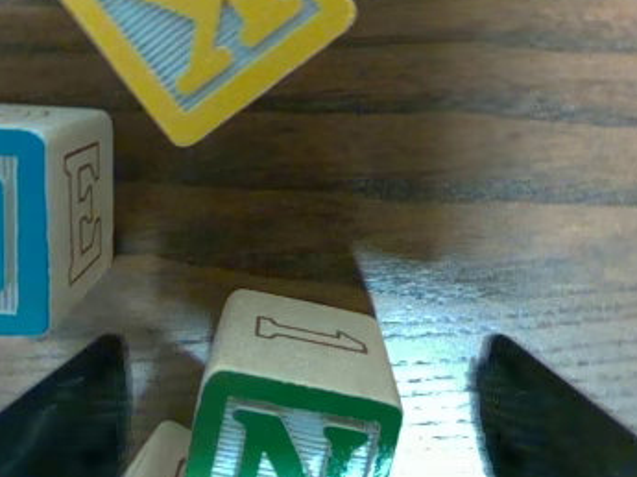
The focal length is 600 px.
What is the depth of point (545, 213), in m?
0.113
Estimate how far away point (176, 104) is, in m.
0.079
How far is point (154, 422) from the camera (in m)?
0.119
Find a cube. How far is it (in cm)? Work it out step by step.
Position in the image: (296, 428)
Edges: (203, 386), (400, 426)
Size in the image = √((400 - 203)² + (426 - 386)²) = 201 px
Physical size ≈ 2.9 cm
Distance = focal length × physical size / size in the image = 600 × 2.9 / 201 = 8.7 cm
